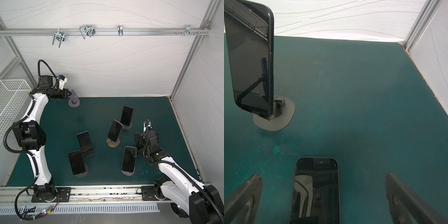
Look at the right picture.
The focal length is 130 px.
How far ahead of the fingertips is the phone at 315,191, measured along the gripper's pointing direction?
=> ~5.8 cm
